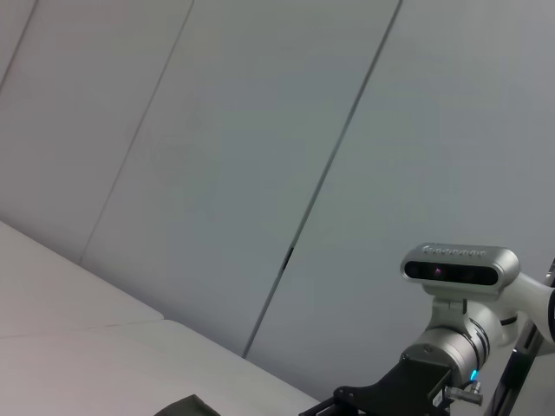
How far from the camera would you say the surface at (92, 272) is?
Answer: about 41.1 inches
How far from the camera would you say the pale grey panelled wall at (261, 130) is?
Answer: about 38.1 inches
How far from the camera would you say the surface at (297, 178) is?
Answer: about 36.9 inches
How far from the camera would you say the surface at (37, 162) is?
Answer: about 43.7 inches
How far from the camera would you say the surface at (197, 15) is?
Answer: about 40.8 inches
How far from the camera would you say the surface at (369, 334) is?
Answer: about 34.2 inches
